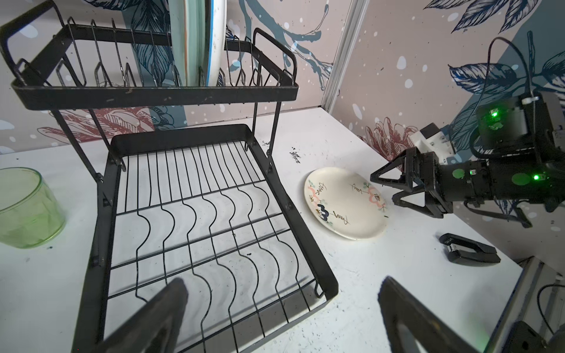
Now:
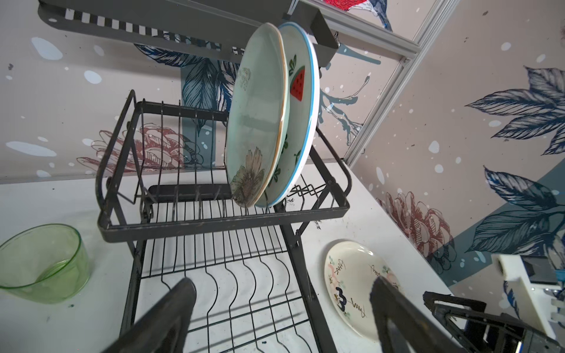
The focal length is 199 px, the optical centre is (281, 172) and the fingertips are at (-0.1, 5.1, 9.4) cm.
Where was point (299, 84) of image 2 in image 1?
out of view
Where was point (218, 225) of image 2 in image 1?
[151, 94]
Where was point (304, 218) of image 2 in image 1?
[250, 94]
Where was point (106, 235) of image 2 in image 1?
[24, 96]
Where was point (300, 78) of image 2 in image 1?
out of view
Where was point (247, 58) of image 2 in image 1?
out of view
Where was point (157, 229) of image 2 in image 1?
[80, 92]
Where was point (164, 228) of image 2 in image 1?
[89, 91]
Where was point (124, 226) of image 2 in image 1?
[41, 86]
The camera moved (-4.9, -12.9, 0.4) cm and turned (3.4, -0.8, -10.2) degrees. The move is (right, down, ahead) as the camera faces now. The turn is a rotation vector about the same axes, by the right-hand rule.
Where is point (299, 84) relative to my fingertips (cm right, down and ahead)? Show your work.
Match in image 1: out of view, so can't triangulate
Estimated depth ≈ 18.0 cm
Right of the camera ≈ 1.7 cm
Down from the camera ≈ -7.4 cm
From the fingertips = (right, down, depth) - fingertips = (1.7, -7.4, 18.0) - (-0.1, 5.1, 9.4) = (1.8, -12.5, 8.6) cm
Would the fingertips close on that exact spot? no
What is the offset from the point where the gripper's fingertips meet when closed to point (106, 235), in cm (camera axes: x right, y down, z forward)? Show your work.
Match in image 1: (24, 96)
Lens distortion: small
With the camera's turn undone = (24, 96) rotated by (-3.4, 0.8, 10.2) degrees = (54, 69)
Shift in y = 69 - 235 = -166 px
Pixels from centre = 69 - 172 = -103 px
Depth = (focal length × move down - pixels from centre × move ahead) / shift = (199 × (-12.9) - (-103) × 0.4) / (-166) = (-2567.1 - (-41.2)) / (-166) = -2525.9 / (-166) = 15.2 cm
Right of the camera ≈ -13.4 cm
Down from the camera ≈ 4.6 cm
From the fingertips = (right, down, depth) - fingertips = (-13.4, 4.6, 15.2) - (-0.1, 5.1, 9.4) = (-13.3, -0.5, 5.8) cm
Would the fingertips close on that exact spot? no
